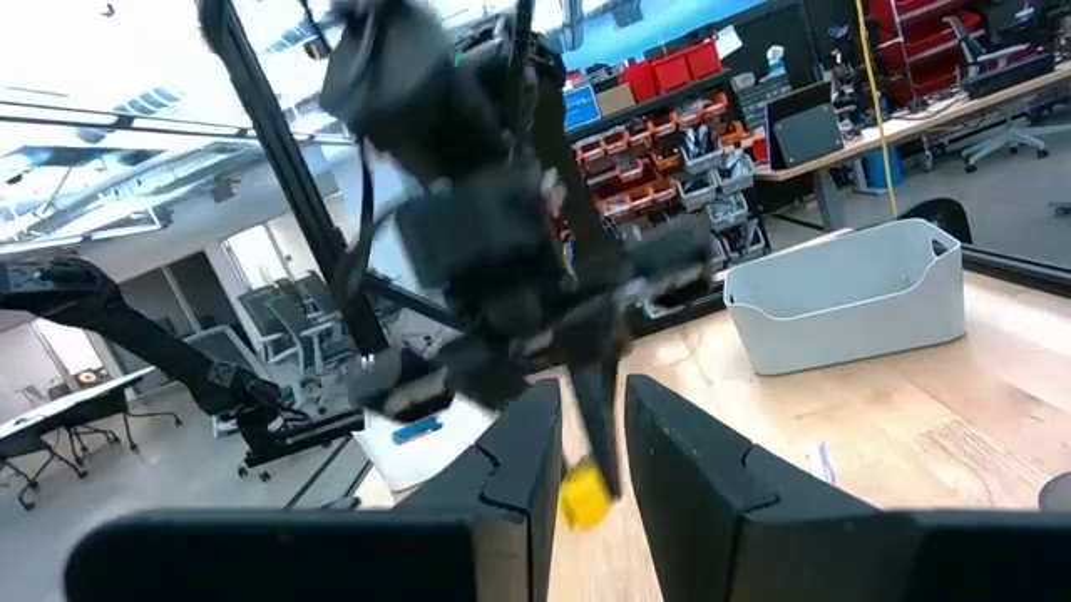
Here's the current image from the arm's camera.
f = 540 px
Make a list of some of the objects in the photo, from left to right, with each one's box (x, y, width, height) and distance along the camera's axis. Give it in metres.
black office chair: [238, 286, 58, 77], 3.996 m
black office chair: [269, 296, 87, 80], 3.997 m
red plastic bin: [621, 60, 38, 44], 2.196 m
red plastic bin: [653, 52, 38, 42], 2.168 m
red plastic bin: [683, 40, 40, 40], 2.137 m
light gray plastic bin: [725, 219, 241, 156], 0.563 m
black monitor: [765, 82, 67, 87], 2.077 m
red tool cart: [870, 0, 114, 105], 3.335 m
red plastic bin: [905, 12, 77, 48], 3.310 m

